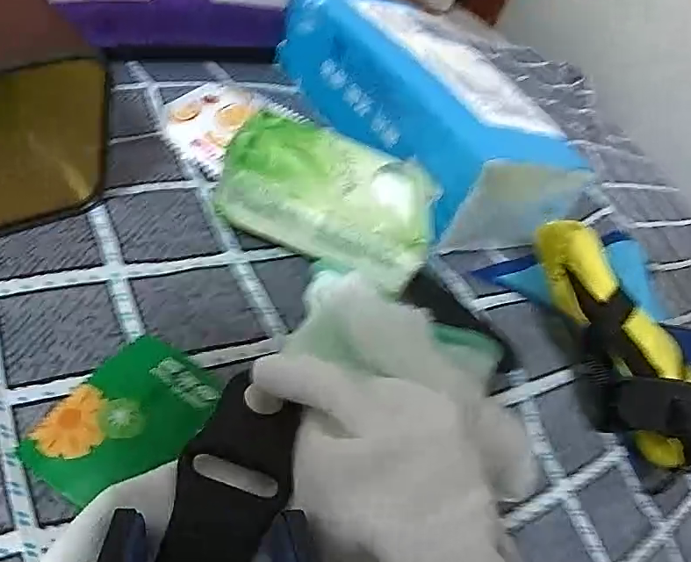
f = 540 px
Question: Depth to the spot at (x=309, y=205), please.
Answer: 17.7 centimeters

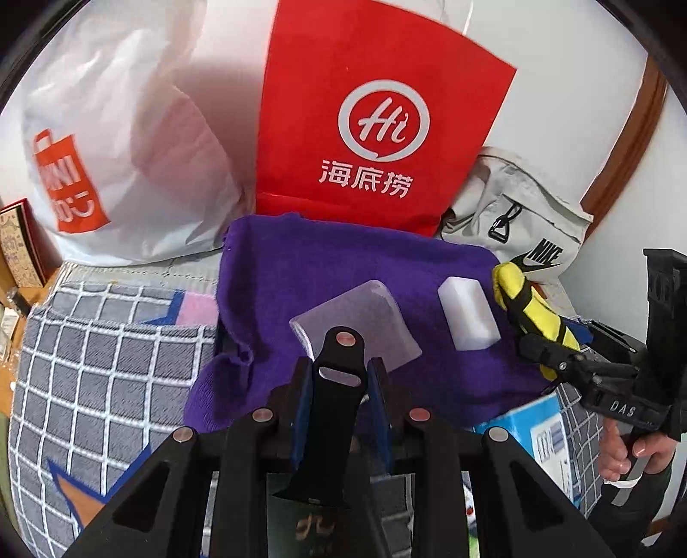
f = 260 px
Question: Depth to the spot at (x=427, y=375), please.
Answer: 23.1 centimeters

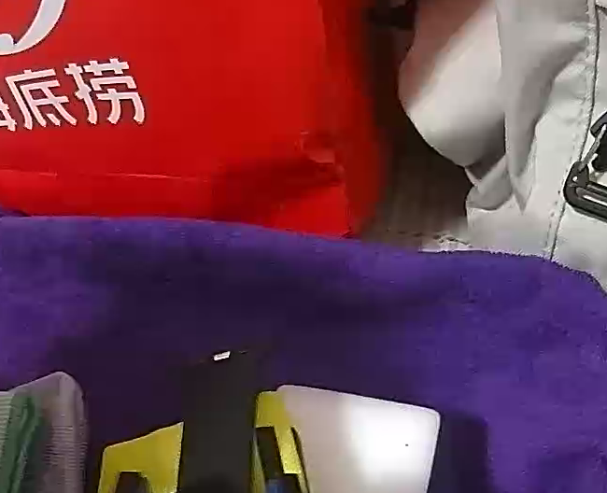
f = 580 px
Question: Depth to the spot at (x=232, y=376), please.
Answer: 14.2 centimeters

